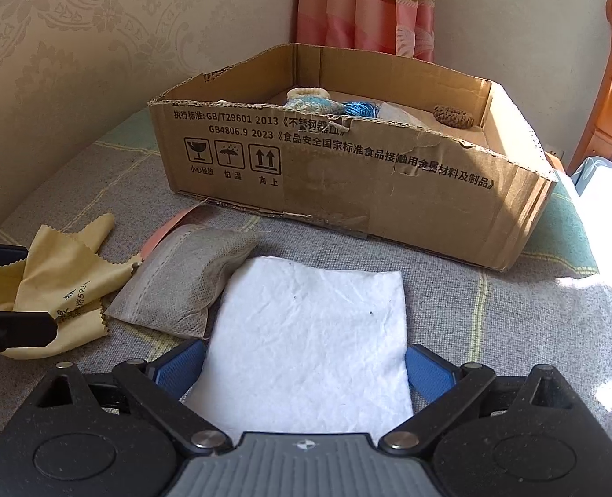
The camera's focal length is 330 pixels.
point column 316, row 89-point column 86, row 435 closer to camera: point column 86, row 435
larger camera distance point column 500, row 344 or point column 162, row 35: point column 162, row 35
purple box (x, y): No purple box visible
